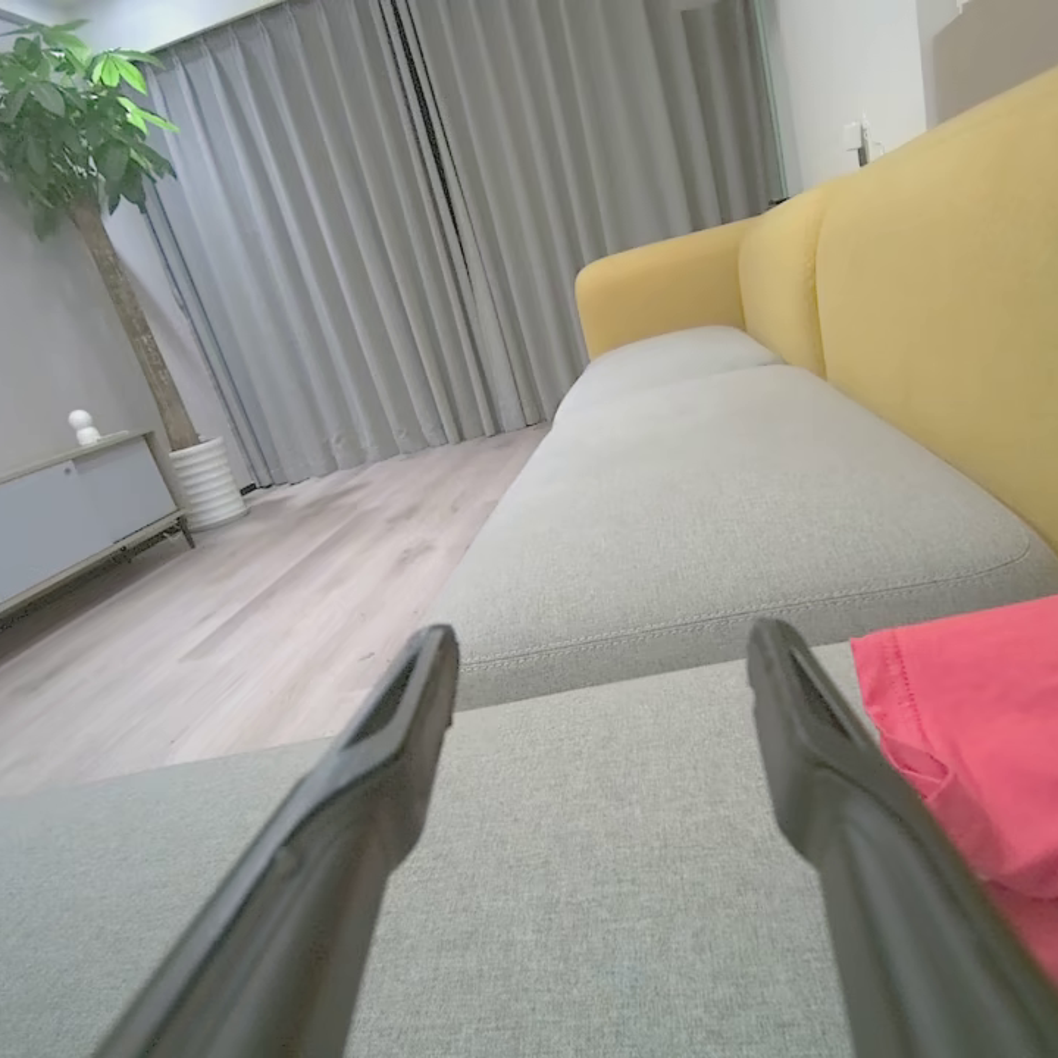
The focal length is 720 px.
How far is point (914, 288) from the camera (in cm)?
85.6
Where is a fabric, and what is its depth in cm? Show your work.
Pixel: (719, 501)
Opposite edges: (459, 566), (956, 473)
Span in the image = √((956 - 459)² + (566 - 473)²) = 506 px
Real span ≈ 49.4 cm
Depth = focal length × real span / span in the image = 720 × 49.4 / 506 = 70.3 cm
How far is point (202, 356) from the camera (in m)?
3.674
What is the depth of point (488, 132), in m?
3.212
